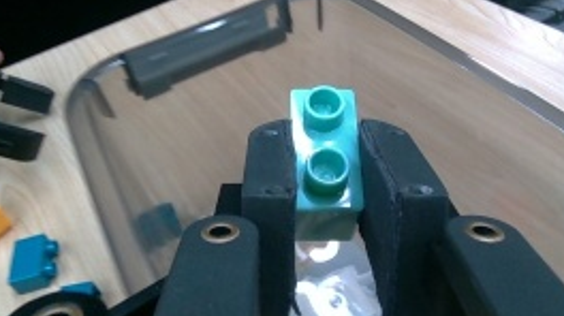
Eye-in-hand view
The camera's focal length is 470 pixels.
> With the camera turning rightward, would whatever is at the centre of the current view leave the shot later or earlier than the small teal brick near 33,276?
later
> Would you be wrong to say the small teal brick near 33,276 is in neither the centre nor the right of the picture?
no
